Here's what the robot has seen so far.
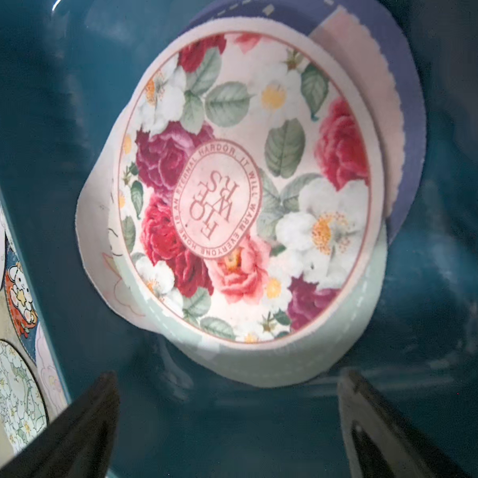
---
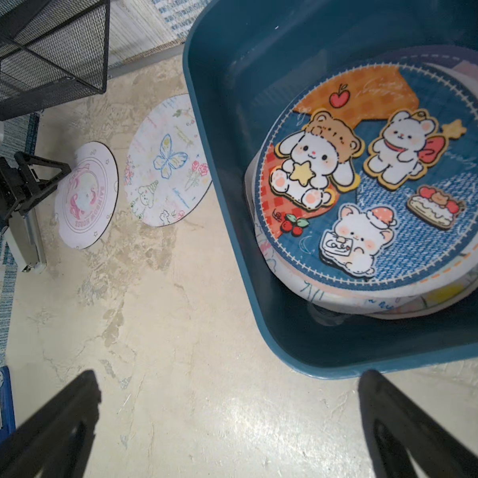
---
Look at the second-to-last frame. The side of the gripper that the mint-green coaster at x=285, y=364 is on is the right.
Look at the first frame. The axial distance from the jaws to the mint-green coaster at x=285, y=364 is 56 mm.
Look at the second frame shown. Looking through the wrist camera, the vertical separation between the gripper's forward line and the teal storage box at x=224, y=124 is 58 mm up.
